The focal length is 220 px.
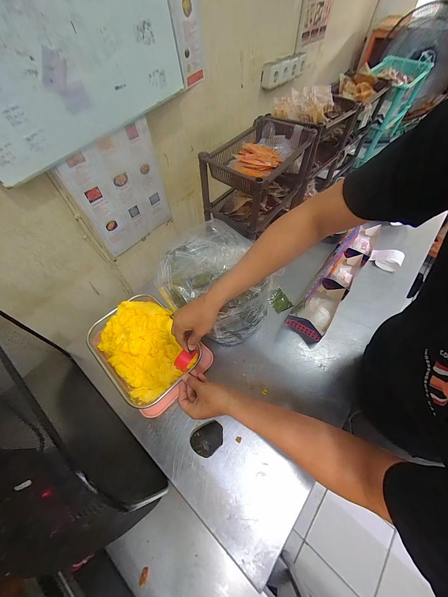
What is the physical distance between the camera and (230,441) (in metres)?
0.502

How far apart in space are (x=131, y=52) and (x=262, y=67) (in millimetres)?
732

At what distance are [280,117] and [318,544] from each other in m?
1.729

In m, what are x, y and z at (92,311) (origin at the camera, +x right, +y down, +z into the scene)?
(-0.555, 0.053, 0.921)

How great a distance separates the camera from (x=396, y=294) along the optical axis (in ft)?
1.990

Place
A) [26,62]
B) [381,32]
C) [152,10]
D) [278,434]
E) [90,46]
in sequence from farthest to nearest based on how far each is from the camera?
[381,32]
[152,10]
[90,46]
[26,62]
[278,434]

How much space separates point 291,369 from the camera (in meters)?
0.587

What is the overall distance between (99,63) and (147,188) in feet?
1.004

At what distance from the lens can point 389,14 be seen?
1431 millimetres

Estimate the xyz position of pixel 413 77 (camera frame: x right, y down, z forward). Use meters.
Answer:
(0.774, -0.904, 0.895)

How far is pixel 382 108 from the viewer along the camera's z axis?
969mm

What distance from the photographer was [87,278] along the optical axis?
0.848 meters

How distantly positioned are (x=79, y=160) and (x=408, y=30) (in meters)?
1.801

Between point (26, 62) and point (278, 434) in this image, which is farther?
point (26, 62)

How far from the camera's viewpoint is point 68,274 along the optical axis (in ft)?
2.559

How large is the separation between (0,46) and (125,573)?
39.51 inches

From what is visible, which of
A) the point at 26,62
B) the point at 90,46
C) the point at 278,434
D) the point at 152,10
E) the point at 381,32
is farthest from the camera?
the point at 381,32

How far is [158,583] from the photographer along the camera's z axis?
1.341 ft

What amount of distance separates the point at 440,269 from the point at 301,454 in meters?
0.586

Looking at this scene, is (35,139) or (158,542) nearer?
(158,542)

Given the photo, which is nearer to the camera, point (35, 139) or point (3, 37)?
point (3, 37)

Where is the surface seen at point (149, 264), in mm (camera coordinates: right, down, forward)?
(-336, -151, 982)

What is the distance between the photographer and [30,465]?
0.435 metres
